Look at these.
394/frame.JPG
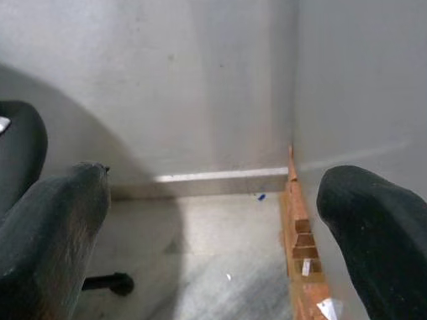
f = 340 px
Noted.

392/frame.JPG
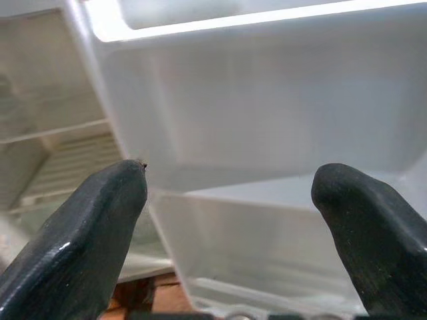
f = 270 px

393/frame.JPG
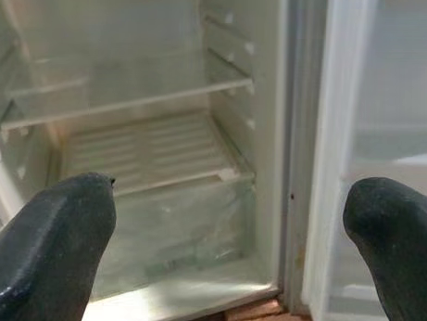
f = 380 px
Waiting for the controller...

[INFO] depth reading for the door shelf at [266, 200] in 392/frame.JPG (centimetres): 34.1
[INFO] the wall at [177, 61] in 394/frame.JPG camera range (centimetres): 65.4
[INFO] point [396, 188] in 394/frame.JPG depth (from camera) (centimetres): 8.1
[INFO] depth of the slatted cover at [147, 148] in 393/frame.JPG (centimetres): 73.8
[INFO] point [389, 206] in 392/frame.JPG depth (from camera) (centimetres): 6.8
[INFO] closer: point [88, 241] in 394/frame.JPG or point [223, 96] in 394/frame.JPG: point [88, 241] in 394/frame.JPG
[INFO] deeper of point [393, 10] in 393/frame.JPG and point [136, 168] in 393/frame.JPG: point [136, 168] in 393/frame.JPG
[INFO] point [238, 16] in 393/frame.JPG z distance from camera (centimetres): 60.9
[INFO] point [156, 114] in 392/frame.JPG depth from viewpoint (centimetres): 32.7
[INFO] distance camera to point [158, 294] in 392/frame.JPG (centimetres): 71.7
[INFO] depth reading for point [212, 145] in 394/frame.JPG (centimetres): 82.4
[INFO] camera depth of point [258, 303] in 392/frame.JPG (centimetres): 49.0
